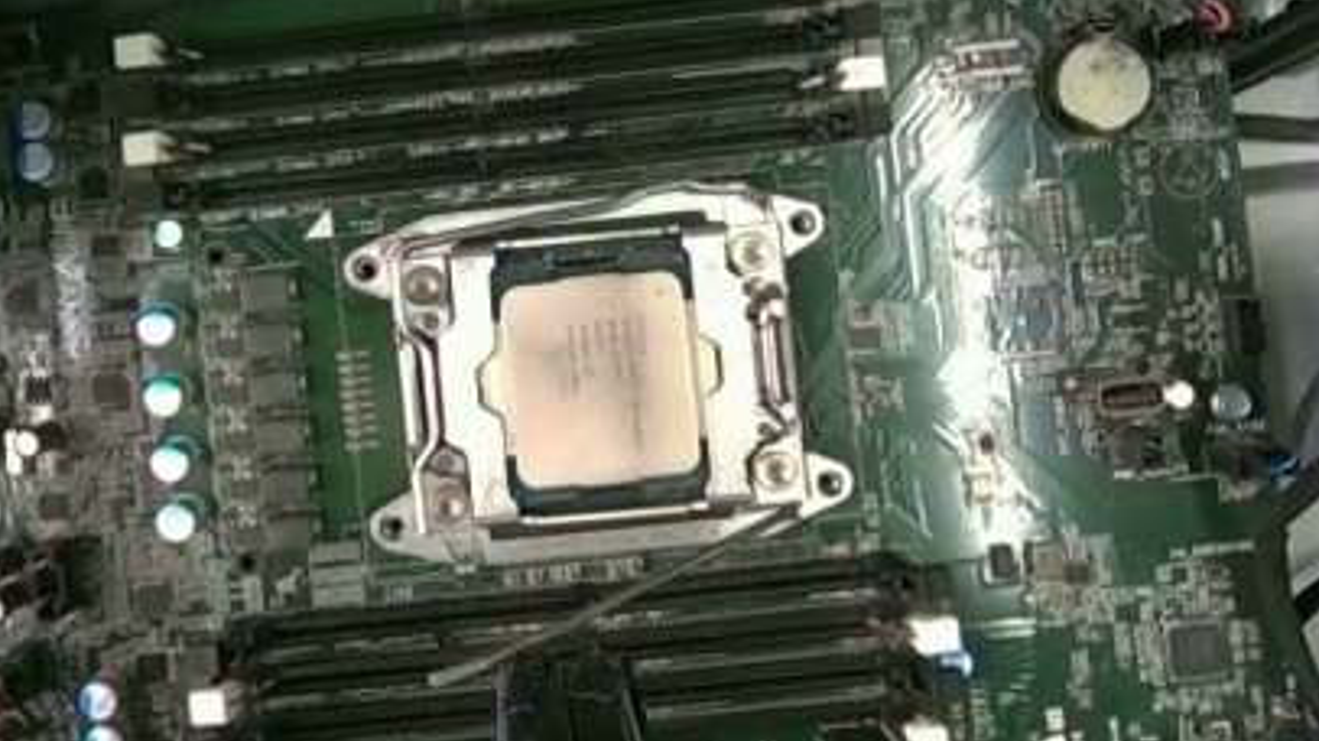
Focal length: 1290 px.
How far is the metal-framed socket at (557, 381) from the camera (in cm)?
27.4
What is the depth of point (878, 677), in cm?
27.0
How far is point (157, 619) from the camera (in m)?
0.279
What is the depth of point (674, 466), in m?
0.270
